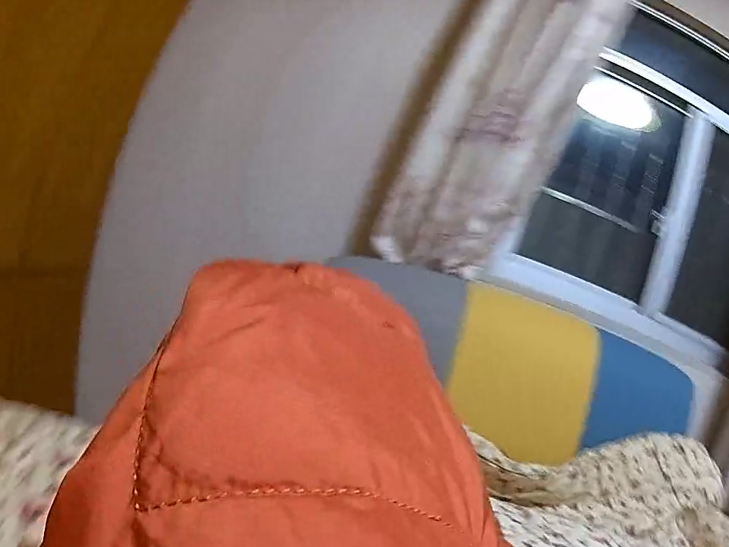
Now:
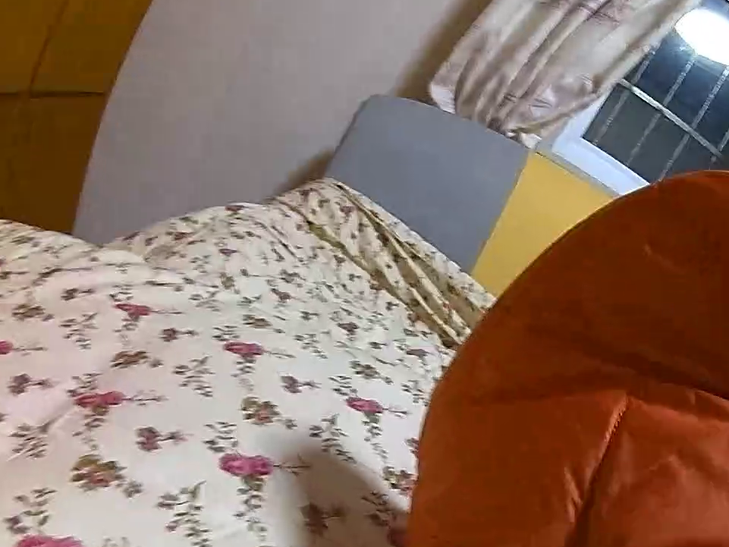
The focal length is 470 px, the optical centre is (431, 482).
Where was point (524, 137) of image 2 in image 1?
[463, 271]
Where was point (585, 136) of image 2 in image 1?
[519, 251]
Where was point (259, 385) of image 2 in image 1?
out of view
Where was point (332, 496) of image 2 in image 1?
out of view
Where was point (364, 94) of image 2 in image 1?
[320, 253]
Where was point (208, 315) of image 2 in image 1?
hidden
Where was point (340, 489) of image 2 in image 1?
out of view
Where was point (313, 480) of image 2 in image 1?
out of view
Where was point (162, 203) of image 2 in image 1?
hidden
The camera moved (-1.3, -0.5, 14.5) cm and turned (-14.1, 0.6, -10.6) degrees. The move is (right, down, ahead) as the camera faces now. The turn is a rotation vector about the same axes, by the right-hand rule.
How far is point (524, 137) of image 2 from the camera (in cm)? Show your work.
Match in image 1: (463, 271)
Lens distortion: too large to triangulate
Depth ≈ 88.9 cm
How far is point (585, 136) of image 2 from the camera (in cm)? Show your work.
Match in image 1: (519, 251)
Lens distortion: too large to triangulate
Depth ≈ 109.3 cm
